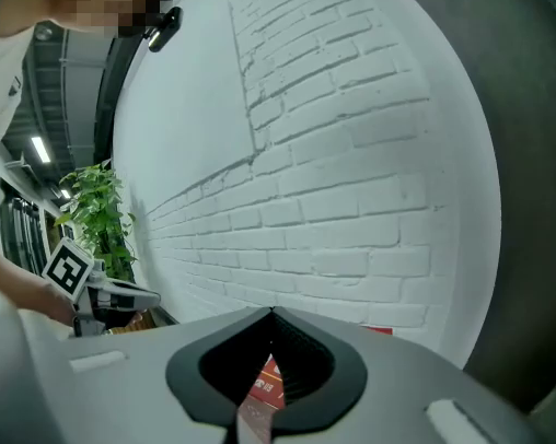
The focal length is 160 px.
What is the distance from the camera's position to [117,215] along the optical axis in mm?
939

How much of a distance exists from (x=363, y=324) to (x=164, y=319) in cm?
165.7

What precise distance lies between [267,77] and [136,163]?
1.243 m

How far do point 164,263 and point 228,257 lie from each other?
0.701m

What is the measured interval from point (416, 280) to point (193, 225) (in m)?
0.704

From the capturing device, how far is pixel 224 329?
74 mm

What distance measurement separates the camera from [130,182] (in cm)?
115.3

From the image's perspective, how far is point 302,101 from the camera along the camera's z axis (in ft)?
0.997

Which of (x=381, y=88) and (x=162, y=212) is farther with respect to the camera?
(x=162, y=212)

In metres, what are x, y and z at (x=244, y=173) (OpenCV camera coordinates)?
(-0.087, -0.129, 0.421)

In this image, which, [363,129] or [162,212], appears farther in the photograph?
[162,212]

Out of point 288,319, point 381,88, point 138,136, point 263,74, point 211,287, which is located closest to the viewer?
point 288,319

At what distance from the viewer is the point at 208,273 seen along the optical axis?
61.8 centimetres

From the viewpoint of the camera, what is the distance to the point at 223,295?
588mm

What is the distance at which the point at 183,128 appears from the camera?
54.9cm

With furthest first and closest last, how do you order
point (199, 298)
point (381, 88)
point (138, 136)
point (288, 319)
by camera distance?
point (138, 136) > point (199, 298) > point (381, 88) > point (288, 319)

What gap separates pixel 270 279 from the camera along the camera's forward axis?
438mm

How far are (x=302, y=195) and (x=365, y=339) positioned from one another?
0.305m

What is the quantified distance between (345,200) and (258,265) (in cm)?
28.6

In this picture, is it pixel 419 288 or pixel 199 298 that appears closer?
pixel 419 288

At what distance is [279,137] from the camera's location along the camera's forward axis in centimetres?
34.9

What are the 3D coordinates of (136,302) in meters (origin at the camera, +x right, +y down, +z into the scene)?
(-0.214, 0.121, 0.187)

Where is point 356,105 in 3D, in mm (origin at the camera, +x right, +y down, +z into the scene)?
(143, -212, 253)
